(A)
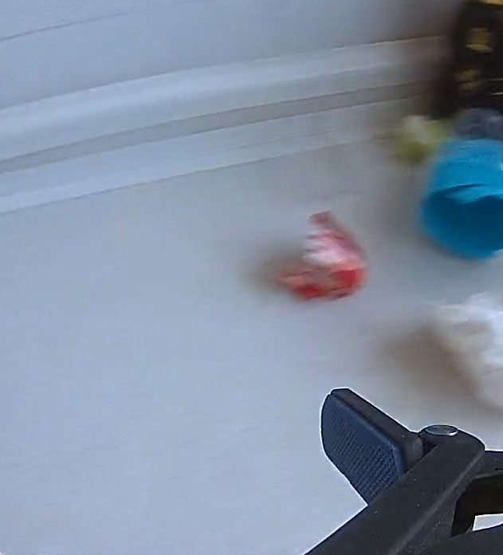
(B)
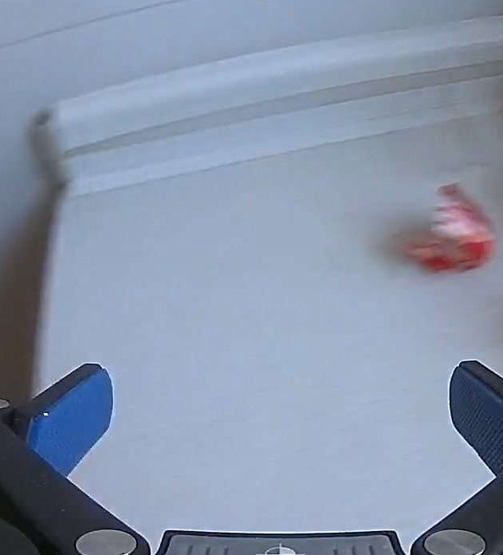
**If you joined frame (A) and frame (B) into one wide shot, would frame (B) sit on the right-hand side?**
no

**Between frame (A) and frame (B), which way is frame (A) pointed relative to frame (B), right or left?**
right

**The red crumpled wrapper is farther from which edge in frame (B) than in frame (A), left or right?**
left

